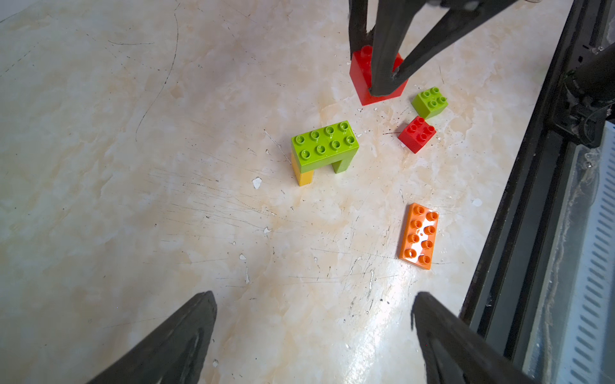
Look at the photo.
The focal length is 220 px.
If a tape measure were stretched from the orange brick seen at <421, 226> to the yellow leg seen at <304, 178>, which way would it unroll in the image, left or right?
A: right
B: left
B: left

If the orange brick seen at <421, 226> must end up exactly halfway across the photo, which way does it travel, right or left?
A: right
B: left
B: left

